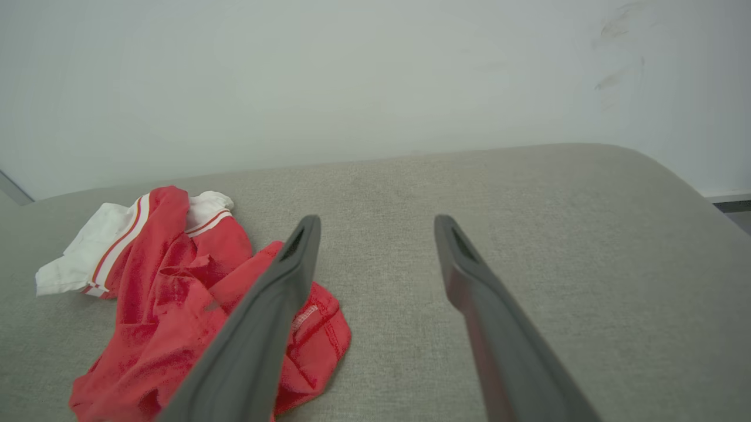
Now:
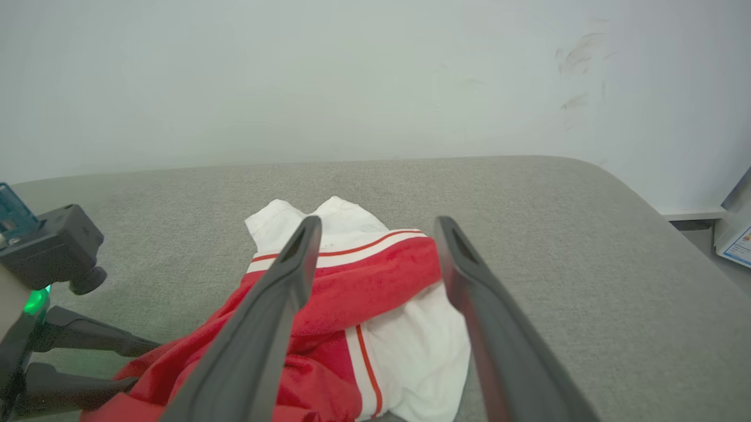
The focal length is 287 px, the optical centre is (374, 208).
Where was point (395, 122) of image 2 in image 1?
[414, 114]
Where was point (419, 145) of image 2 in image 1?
[439, 136]
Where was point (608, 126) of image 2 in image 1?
[647, 106]
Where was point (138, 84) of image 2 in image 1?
[150, 92]
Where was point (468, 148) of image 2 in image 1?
[493, 137]
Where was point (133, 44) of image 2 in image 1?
[142, 52]
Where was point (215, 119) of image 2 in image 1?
[229, 123]
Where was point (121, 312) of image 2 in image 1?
hidden
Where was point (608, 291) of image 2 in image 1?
[664, 303]
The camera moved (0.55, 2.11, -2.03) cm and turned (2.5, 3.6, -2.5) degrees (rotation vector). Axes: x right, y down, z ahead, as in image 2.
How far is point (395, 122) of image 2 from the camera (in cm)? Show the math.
Same point in image 1: (414, 114)
Lens distortion: small
Corrected for the turn = (414, 114) rotated by (-2.5, -3.6, 2.5) degrees = (399, 130)
Parallax in y = 130 - 122 = 8 px, too small to triangulate
Depth: about 58.1 cm
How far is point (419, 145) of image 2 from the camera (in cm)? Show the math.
Same point in image 1: (439, 136)
Lens distortion: small
Corrected for the turn = (439, 136) rotated by (-2.5, -3.6, 2.5) degrees = (422, 152)
Parallax in y = 152 - 145 = 7 px, too small to triangulate
Depth: about 61.1 cm
